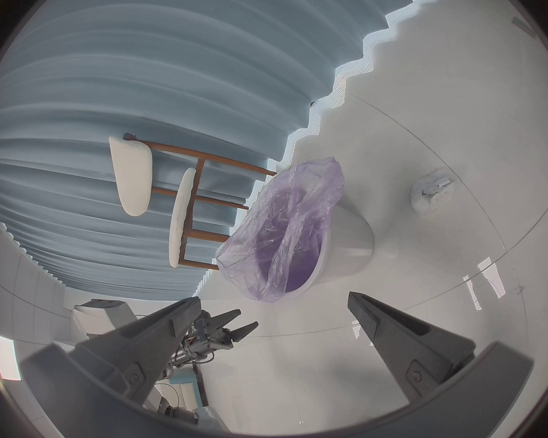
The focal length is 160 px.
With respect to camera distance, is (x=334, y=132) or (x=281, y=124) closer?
(x=334, y=132)

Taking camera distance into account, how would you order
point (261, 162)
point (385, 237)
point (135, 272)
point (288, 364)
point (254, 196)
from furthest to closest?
point (135, 272) > point (254, 196) > point (261, 162) > point (288, 364) > point (385, 237)

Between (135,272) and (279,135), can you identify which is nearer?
(279,135)

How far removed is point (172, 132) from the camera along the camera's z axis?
21.65 inches

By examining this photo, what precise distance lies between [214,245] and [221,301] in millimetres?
531

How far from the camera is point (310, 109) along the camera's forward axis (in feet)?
2.171

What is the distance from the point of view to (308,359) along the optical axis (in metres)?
0.461

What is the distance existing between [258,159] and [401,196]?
26.30 inches

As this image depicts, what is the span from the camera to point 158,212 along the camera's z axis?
86.2 centimetres

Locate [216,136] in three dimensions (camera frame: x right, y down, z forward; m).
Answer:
(-0.237, -0.335, 0.593)

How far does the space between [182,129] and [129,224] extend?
0.772 meters

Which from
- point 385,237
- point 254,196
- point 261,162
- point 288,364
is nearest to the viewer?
point 385,237

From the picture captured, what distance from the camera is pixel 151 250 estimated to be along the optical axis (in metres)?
1.199

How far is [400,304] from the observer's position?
0.284 meters

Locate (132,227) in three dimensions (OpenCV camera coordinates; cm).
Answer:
(-97.4, 5.2, 88.4)

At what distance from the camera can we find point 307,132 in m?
0.662

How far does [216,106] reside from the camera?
0.532 meters

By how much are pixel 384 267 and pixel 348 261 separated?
0.452 feet

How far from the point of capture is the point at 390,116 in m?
0.360

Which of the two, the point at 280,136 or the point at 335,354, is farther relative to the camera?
the point at 280,136

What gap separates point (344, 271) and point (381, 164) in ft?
1.021

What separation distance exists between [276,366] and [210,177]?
1025mm

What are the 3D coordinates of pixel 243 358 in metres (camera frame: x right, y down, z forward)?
(-0.214, 0.962, 0.875)
